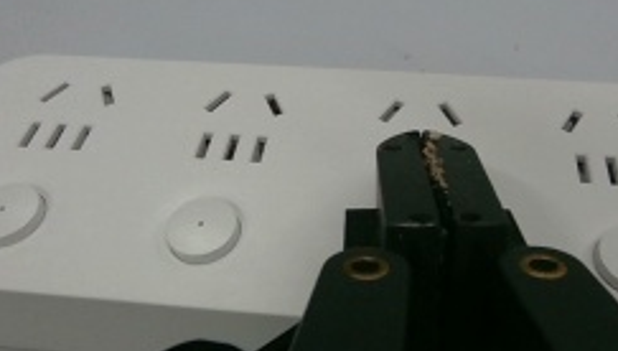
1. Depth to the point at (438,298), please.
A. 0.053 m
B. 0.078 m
B.
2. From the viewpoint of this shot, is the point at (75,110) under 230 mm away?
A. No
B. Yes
B.
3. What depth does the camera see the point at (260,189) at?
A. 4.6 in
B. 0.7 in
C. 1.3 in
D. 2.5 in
A.
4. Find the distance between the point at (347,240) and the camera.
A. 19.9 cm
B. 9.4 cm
B.
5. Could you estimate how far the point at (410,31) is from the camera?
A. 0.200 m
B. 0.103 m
A.
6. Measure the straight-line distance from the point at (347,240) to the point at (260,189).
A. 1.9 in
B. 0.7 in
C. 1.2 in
C.
